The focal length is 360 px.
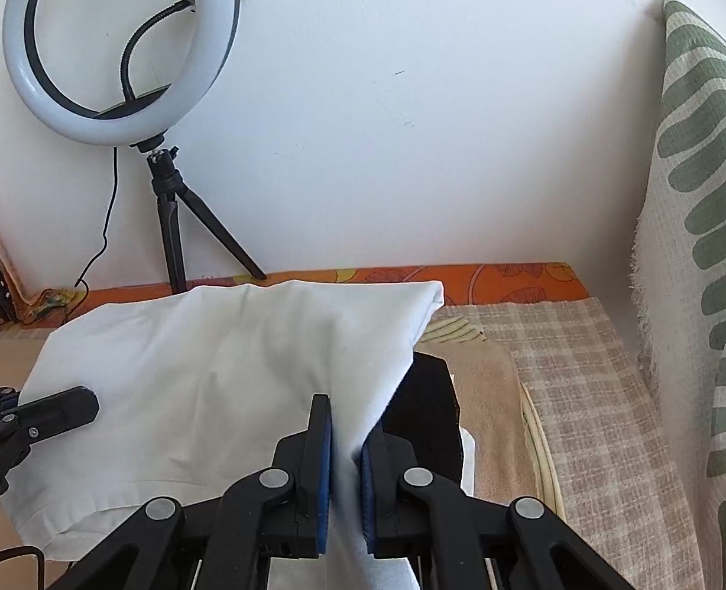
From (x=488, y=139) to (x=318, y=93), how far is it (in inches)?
7.17

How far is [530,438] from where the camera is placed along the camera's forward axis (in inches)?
10.16

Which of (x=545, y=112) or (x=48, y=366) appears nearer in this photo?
(x=48, y=366)

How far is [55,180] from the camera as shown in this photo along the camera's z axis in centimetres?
33.2

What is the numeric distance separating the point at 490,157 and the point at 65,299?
2.060ft

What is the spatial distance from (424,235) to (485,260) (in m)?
0.092

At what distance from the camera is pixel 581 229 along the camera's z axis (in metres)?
0.419

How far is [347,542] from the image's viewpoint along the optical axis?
3.22 inches

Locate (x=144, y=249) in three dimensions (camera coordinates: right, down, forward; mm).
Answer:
(-287, -64, 417)

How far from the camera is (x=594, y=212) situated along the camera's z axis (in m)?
0.401

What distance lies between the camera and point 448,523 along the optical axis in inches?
2.35

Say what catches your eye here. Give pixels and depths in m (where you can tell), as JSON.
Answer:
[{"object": "black folded garment", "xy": [423, 415]}, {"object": "ring light", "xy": [116, 47]}, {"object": "bed", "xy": [589, 390], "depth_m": 0.287}]

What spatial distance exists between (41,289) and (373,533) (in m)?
0.666

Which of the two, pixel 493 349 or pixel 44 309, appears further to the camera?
pixel 44 309

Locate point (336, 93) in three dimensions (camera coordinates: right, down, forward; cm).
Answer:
(-2.3, -19.9, 32.1)

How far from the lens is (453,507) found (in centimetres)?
6.4

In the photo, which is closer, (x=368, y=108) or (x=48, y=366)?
(x=48, y=366)

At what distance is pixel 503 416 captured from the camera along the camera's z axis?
10.90 inches
